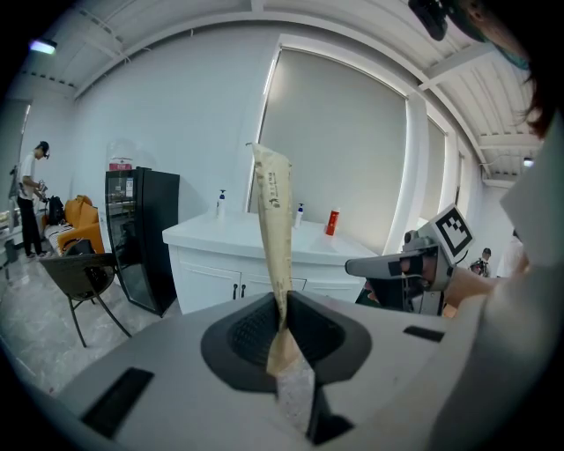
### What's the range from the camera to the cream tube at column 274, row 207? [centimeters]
10.4

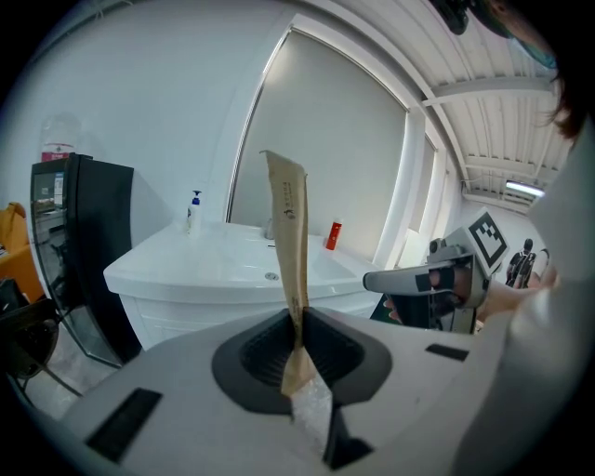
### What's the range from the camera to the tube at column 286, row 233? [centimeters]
10.4

